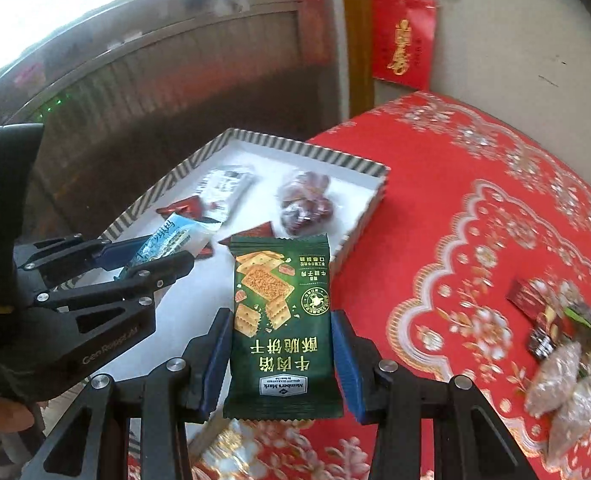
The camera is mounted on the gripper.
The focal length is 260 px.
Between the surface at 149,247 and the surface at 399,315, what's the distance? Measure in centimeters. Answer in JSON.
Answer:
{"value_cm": 19.5}
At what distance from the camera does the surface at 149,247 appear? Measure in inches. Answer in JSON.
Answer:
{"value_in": 6.6}
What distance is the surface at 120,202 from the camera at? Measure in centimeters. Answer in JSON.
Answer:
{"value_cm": 40.1}
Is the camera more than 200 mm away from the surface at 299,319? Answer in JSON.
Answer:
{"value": false}
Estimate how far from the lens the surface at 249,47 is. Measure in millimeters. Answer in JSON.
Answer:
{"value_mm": 410}
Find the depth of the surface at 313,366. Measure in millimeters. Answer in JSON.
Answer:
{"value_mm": 105}
